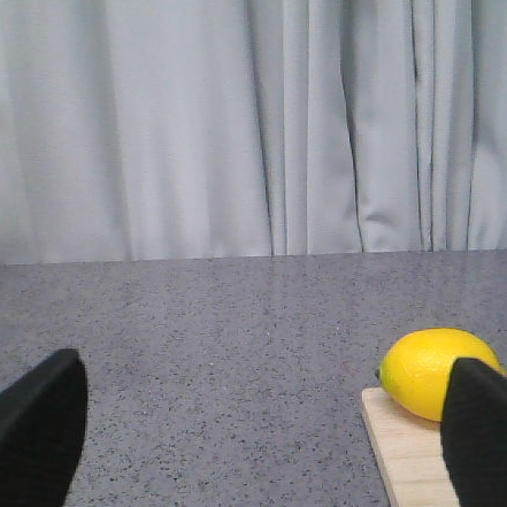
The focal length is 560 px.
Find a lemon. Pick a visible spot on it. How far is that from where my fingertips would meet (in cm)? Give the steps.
Where the fingertips would meet: pixel (267, 392), depth: about 11.6 cm
Lemon: pixel (415, 368), depth: about 40.1 cm
Forward = object depth - fingertip depth = 40.1 - 11.6 = 28.5 cm
Right of the fingertips: about 10.3 cm
Down from the fingertips: about 6.4 cm
Total distance = sqrt(forward^2 + right^2 + down^2) = sqrt(28.5^2 + 10.3^2 + 6.4^2) = 31.0 cm
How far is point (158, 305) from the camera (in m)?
0.641
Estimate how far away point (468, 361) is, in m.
0.111
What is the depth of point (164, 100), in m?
0.696
